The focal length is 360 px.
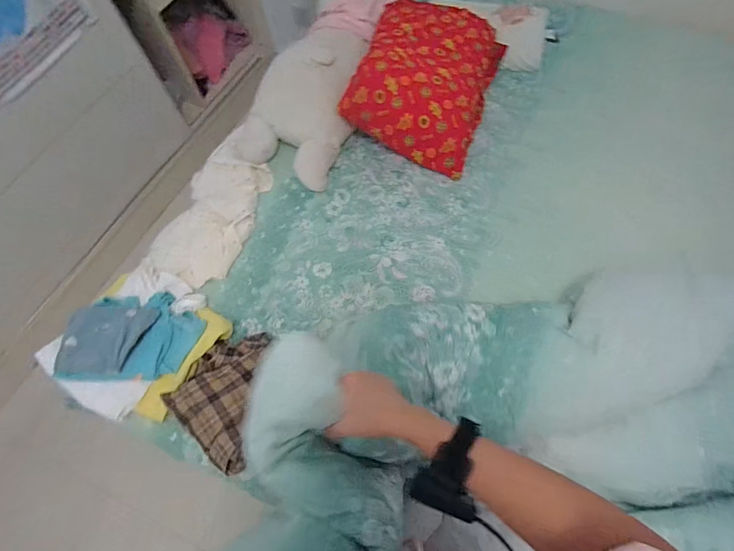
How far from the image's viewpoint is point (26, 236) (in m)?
1.322

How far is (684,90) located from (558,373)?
3.867ft

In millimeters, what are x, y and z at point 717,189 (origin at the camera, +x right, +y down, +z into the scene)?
(1090, -265, 1075)

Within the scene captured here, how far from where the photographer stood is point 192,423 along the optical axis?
731 millimetres

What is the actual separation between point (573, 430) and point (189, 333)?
842 millimetres

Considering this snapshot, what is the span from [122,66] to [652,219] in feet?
6.131

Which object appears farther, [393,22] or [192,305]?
[393,22]

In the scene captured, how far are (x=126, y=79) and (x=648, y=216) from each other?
1.850m

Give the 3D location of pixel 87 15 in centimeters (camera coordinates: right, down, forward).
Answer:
(-90.7, -84.6, 120.6)

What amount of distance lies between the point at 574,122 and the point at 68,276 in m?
1.948

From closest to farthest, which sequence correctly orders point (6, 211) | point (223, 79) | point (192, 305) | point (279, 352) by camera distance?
point (279, 352)
point (192, 305)
point (6, 211)
point (223, 79)

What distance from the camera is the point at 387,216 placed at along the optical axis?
1031 mm

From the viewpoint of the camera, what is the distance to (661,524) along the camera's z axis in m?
0.637

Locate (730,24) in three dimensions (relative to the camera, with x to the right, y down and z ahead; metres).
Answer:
(1.172, -0.807, 1.123)

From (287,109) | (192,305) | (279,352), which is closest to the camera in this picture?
(279,352)

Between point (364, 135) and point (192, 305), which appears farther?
point (364, 135)

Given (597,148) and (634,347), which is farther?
(597,148)

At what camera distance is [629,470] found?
676mm

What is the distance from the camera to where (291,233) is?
101.8 cm

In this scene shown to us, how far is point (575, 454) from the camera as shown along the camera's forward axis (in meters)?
0.673

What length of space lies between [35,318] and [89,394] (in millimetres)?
913

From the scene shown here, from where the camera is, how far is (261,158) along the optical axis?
107.7 centimetres

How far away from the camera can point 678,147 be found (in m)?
1.149
